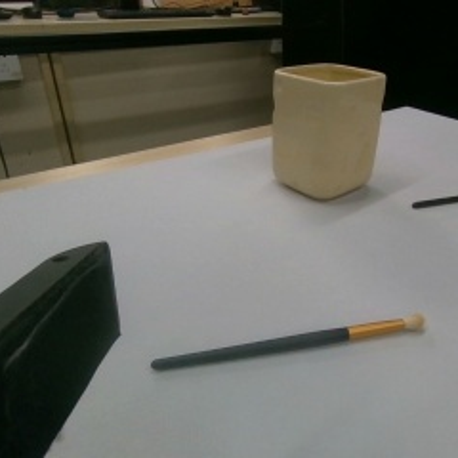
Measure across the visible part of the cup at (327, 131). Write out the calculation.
Actual span: about 9.8 cm
Edges: (273, 131), (378, 131)
Apparent span = 378 - 273 = 105 px
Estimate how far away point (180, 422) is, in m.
0.192
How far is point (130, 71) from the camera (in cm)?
146.8
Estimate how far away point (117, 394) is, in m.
0.205
